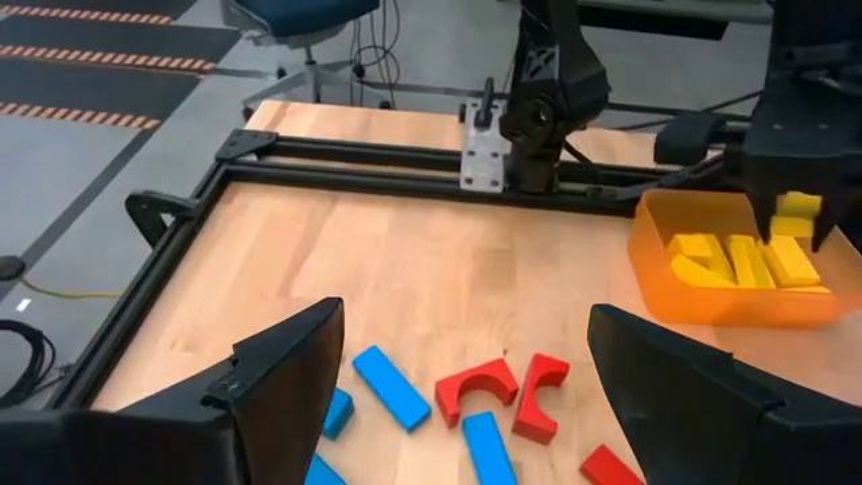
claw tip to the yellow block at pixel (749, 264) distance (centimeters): 44.6
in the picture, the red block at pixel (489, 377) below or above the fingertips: below
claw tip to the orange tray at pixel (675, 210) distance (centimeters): 42.2
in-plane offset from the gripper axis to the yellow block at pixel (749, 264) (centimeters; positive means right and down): 30.5, 10.9
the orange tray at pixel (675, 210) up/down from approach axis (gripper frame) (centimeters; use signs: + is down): 6.3
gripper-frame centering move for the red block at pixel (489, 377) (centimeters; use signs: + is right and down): 3.4, 16.4
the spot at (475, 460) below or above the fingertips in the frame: below
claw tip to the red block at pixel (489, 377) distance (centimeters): 26.0
